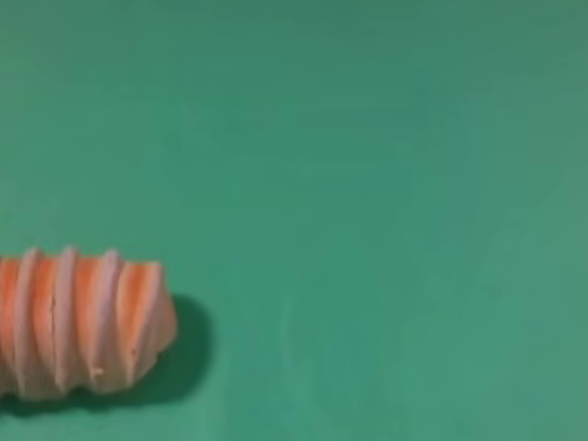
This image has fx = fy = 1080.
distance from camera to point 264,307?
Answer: 18.7 in
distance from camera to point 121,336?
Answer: 16.3 in
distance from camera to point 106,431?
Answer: 16.6 in
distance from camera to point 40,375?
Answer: 16.4 in
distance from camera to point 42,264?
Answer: 16.9 in
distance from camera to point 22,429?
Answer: 16.5 in
